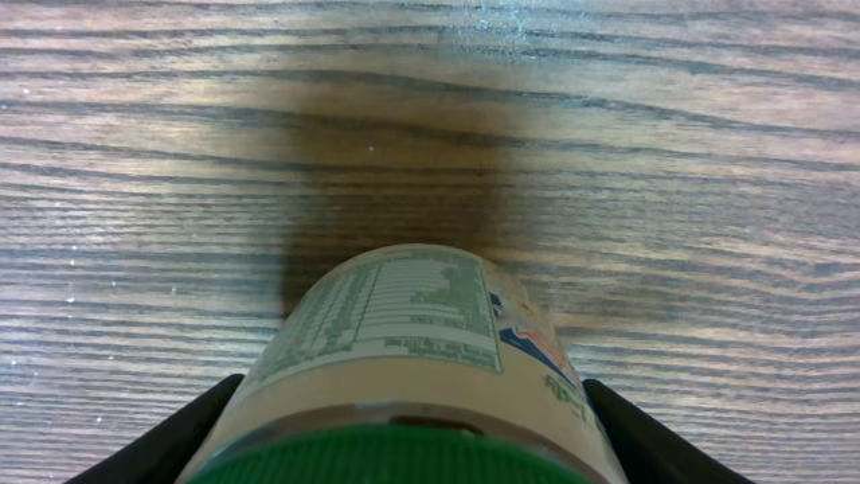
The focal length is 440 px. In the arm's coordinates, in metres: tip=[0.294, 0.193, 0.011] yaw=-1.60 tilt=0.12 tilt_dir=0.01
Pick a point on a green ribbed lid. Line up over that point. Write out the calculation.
Green ribbed lid: at (374, 455)
Spot straight below the gripper: (426, 353)
Error right in the image ≈ -0.006 m
Error up in the image ≈ 0.024 m, after correcting for the viewing angle (in raw pixels, the point is below the landing spot)
Image right, in the arm's axes = (cos(yaw), sin(yaw)) = (cos(-1.60), sin(-1.60)) = (-0.029, -1.000)
Image up, in the arm's axes = (-sin(yaw), cos(yaw)) = (1.000, -0.029)
Move = error right × image right + error up × image up = -0.006 × (-0.029, -1.000) + 0.024 × (1.000, -0.029) = (0.024, 0.005) m
New position = tip + move = (0.294, 0.193) + (0.024, 0.005) = (0.318, 0.198) m
Length of the move = √(0.024² + 0.005²) = 0.025 m
Lined up to begin with (within 0.02 m)? 0.025 ≥ 0.02, so no
